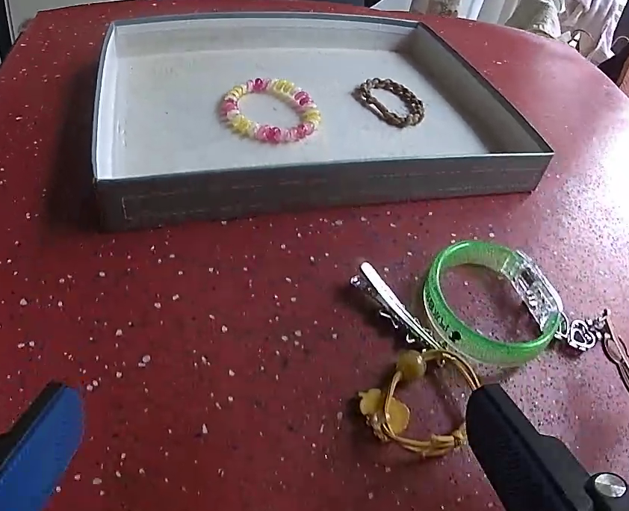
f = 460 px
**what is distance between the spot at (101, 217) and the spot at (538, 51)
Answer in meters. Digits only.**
0.58

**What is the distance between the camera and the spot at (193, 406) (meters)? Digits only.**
0.18

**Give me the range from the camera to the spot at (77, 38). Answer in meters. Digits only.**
0.37

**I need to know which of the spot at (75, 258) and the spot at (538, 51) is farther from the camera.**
spot at (538, 51)

